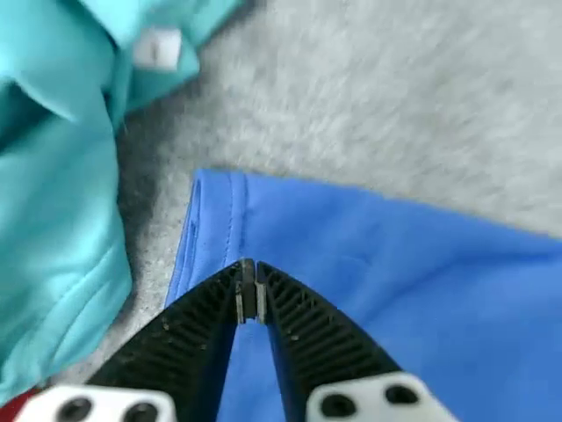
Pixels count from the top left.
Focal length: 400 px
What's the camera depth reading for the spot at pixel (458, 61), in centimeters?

Its depth is about 19.2 cm.

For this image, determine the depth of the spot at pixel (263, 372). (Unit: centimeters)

It's 16.8 cm away.

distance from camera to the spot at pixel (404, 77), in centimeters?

Estimated at 18.8 cm.

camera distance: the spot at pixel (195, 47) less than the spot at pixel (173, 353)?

No

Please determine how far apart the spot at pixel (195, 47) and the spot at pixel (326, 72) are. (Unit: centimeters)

It comes to 6.0 cm.

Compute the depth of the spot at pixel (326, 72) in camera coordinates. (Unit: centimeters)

18.3 cm or so.

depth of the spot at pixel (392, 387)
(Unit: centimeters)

It's 7.6 cm away.

